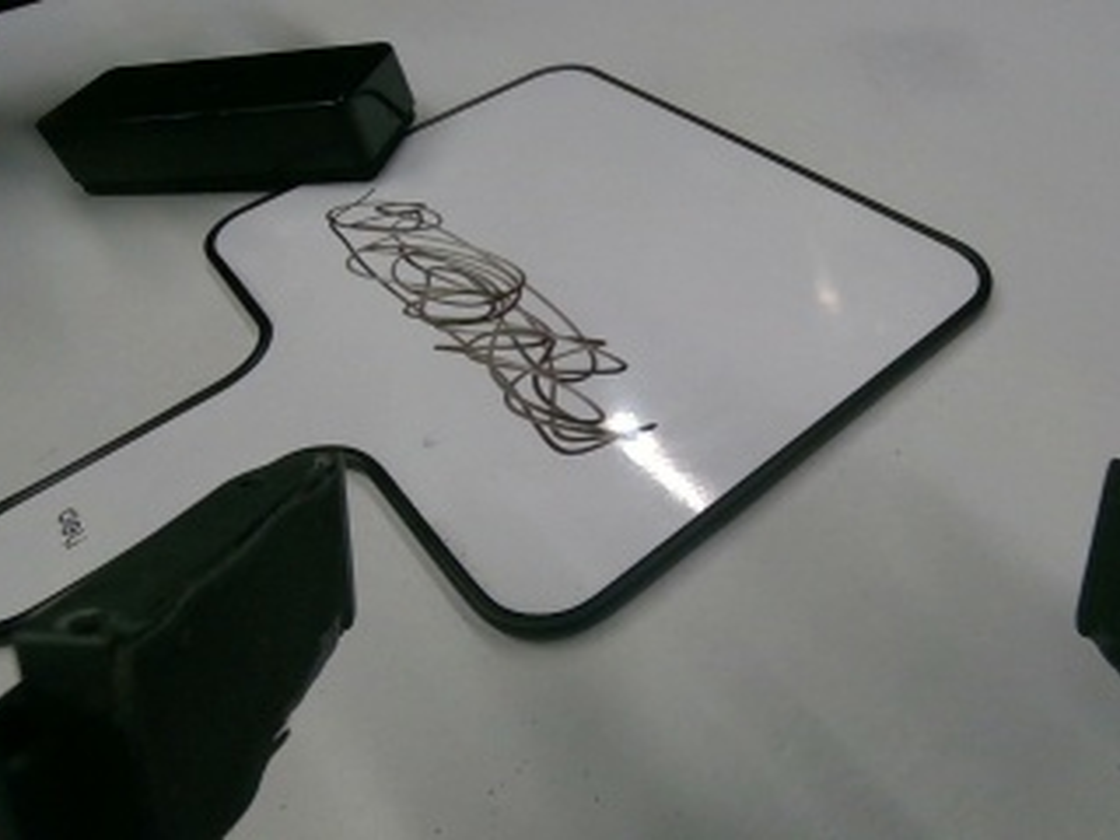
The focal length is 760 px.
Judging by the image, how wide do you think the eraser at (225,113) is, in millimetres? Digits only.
47
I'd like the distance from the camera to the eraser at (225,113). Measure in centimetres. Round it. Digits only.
26
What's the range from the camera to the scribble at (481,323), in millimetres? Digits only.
212
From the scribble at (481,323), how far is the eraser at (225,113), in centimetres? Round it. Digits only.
13
